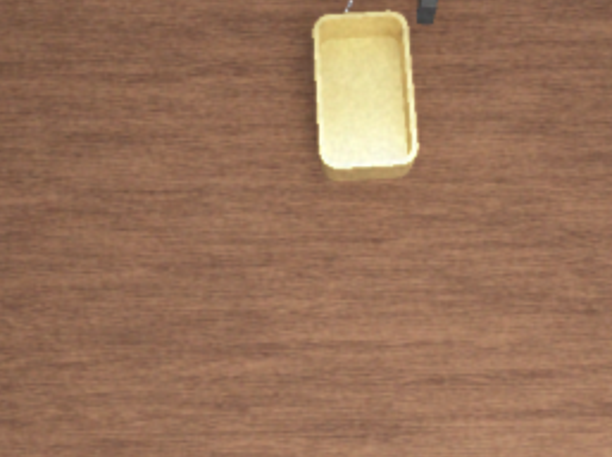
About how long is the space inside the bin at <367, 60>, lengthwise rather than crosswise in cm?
16.1 cm
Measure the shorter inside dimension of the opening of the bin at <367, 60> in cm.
9.2 cm
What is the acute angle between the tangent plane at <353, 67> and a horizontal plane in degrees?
0 degrees
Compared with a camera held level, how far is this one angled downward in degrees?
81 degrees
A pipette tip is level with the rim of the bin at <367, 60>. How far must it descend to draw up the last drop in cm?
6.2 cm
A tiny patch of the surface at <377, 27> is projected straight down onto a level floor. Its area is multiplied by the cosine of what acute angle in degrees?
87 degrees
